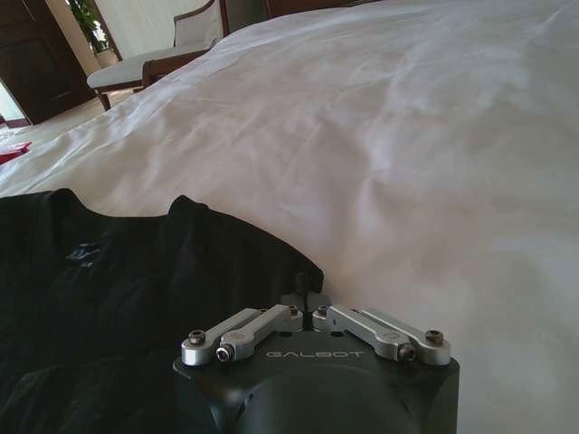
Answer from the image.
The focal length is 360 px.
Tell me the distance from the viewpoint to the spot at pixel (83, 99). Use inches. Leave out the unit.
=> 173.9
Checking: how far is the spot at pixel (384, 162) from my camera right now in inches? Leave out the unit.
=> 12.3
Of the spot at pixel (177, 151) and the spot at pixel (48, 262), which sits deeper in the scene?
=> spot at pixel (177, 151)
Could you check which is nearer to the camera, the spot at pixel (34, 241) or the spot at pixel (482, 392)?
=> spot at pixel (482, 392)
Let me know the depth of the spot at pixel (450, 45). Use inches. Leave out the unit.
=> 18.7
